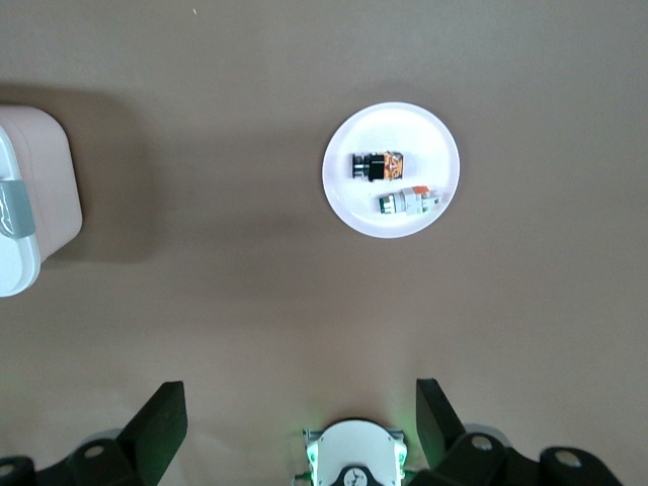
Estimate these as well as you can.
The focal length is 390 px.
Distance of the green cap seen at (409, 200) from the lens, in inches?
Depth: 20.7 inches.
Estimate the distance that separates the orange switch seen at (376, 165) and the white lidded box seen at (25, 203). I need it in inches.
About 16.3 inches, straight-line.
please estimate depth for the orange switch seen at (376, 165)
I need it in inches.
The depth is 20.4 inches.
Who's closer to the camera, the white lidded box seen at (25, 203) or the small white plate seen at (425, 132)?
The white lidded box, by the look of it.
Please report the distance between the lens and pixel (513, 86). I need it in inches.
Approximately 19.6 inches.
camera to pixel (68, 319) distance pls
I need it in inches.
It's 26.4 inches away.
